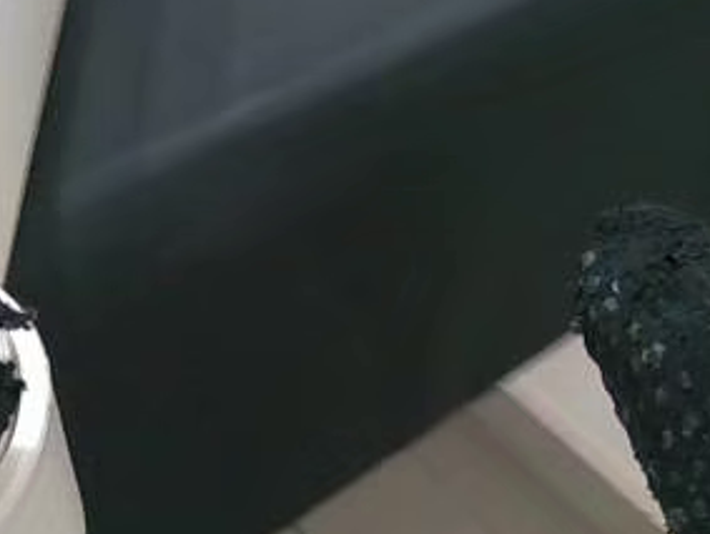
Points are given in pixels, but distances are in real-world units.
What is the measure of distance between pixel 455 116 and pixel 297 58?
40 mm

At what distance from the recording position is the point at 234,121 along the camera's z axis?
22.3cm

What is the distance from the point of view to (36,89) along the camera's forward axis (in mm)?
215

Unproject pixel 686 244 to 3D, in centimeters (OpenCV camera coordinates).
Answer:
(2.8, -0.2, 9.1)

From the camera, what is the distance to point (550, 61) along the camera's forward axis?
0.259 metres

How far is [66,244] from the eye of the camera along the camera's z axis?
198mm

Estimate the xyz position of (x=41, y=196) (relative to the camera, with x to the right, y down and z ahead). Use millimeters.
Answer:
(-64, -14, 203)

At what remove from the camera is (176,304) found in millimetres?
213

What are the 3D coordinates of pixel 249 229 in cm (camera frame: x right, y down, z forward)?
(-2.3, -0.8, 21.9)

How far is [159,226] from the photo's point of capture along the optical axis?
20.8 cm

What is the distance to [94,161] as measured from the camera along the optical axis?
0.212 meters

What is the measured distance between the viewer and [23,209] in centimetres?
19.9

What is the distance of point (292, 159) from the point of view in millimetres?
223
